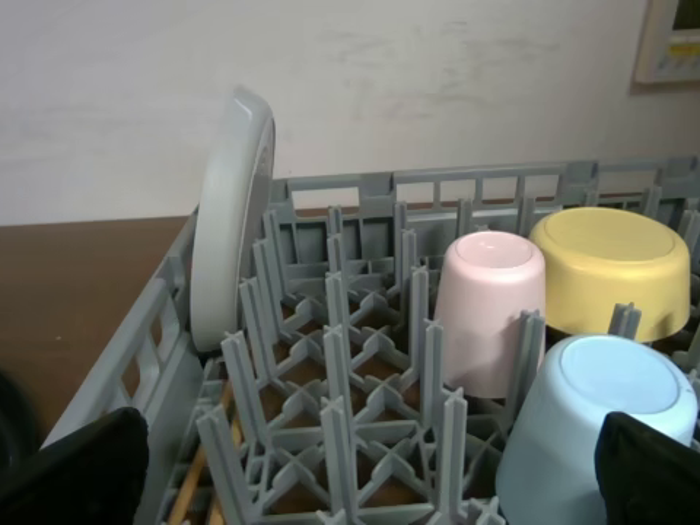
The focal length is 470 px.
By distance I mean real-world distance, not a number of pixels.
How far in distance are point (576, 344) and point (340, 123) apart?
0.427 m

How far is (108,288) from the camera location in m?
0.481

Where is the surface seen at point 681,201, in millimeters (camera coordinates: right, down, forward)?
(310, -56, 425)

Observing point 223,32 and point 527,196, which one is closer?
point 527,196

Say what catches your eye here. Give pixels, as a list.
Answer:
- light-blue cup (592, 416)

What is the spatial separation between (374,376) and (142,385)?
142mm

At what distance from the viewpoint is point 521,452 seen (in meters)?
0.198

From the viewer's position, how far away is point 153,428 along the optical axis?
9.98 inches

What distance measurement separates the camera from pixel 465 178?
42.7cm

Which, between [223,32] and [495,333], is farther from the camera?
[223,32]

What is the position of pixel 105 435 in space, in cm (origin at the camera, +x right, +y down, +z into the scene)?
(-4.2, 3.0, 8.3)

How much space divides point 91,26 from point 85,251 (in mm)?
247

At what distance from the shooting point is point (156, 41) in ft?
1.713

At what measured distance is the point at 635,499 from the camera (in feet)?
0.261

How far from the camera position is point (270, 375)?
0.329 m

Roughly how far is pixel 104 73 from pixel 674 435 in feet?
2.001

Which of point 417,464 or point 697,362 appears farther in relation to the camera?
point 697,362

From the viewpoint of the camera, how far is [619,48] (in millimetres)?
511
